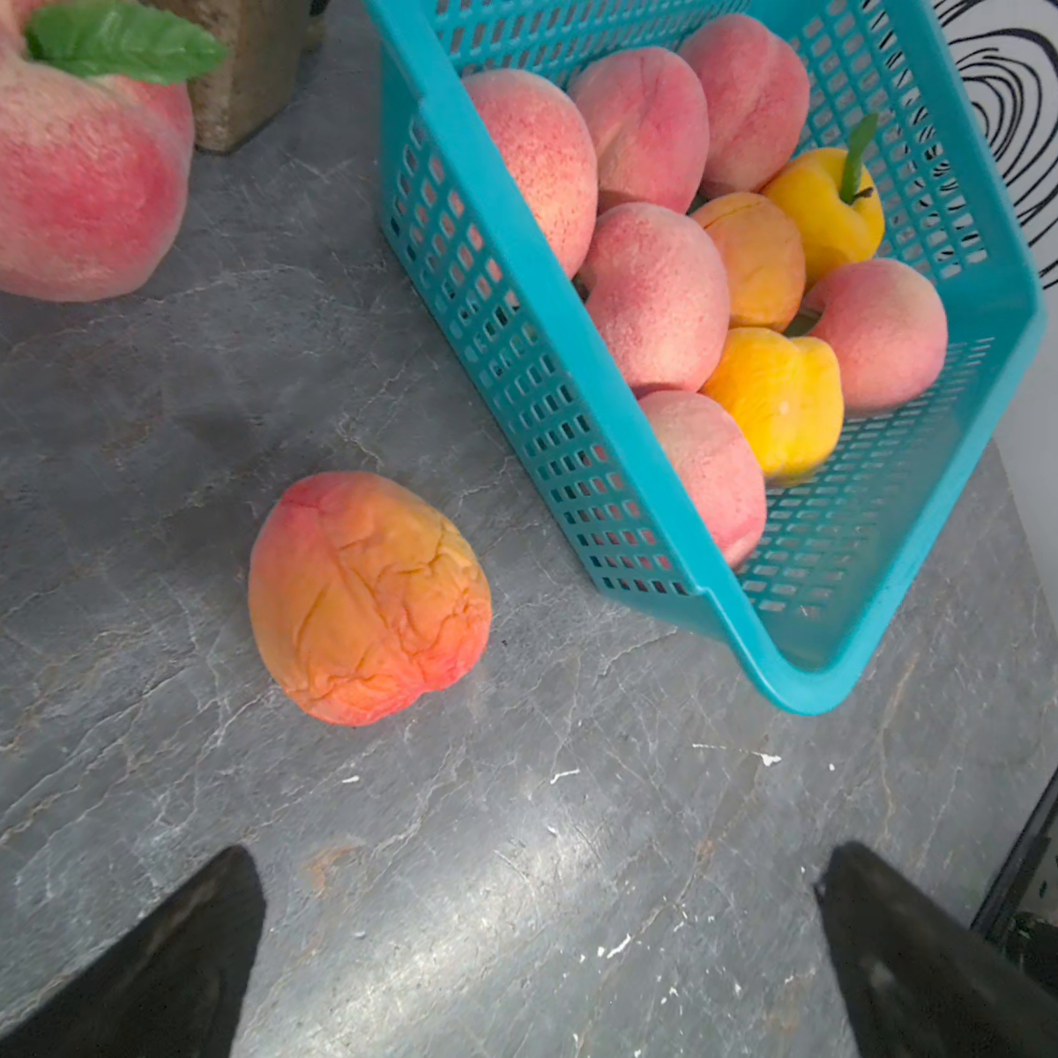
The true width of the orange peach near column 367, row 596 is 6.3 centimeters.
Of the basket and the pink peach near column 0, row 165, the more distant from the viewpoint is the basket.
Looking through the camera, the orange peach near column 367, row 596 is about 15.9 centimeters away.
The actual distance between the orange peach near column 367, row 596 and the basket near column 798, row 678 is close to 13.1 centimeters.
